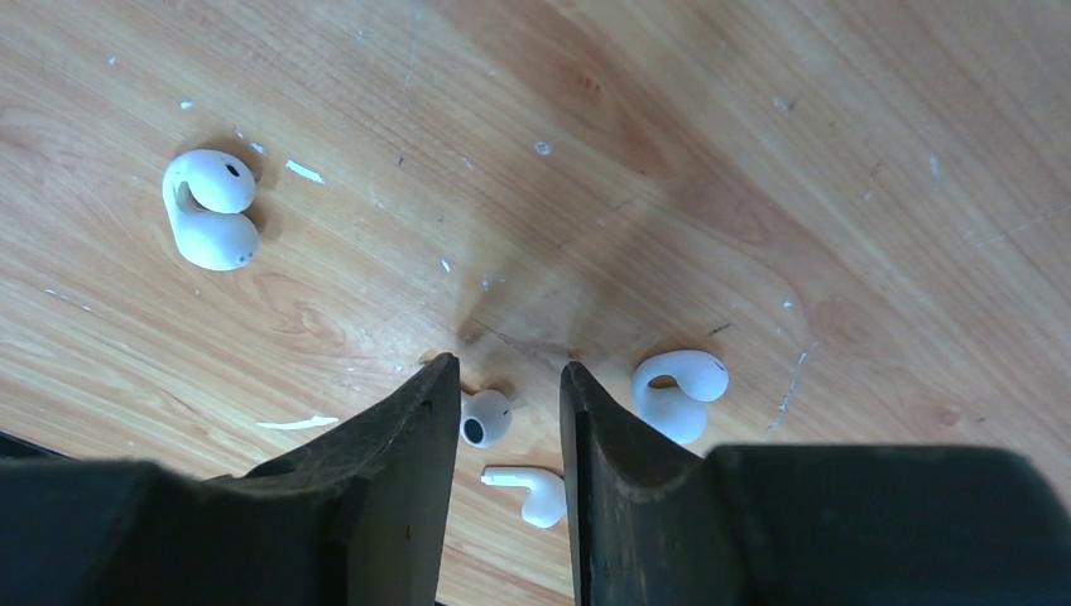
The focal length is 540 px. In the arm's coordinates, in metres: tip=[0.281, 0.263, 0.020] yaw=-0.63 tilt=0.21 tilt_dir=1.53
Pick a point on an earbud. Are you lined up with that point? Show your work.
Earbud: at (210, 186)
Where the gripper would land: (511, 353)
Offset right in the image ≈ -0.061 m
Offset up in the image ≈ 0.055 m
Image right, in the arm's axes = (cos(yaw), sin(yaw)) = (cos(-0.63), sin(-0.63)) = (0.808, -0.589)
Image up, in the arm's axes = (-sin(yaw), cos(yaw)) = (0.589, 0.808)
Move = offset right × image right + offset up × image up = -0.061 × (0.808, -0.589) + 0.055 × (0.589, 0.808) = (-0.017, 0.080) m
Target = tip + move = (0.281, 0.263) + (-0.017, 0.080) = (0.264, 0.343) m
Length of the move = √((-0.017)² + 0.080²) = 0.082 m
Lined up (within 0.02 m)? 0.082 ≥ 0.02, so no
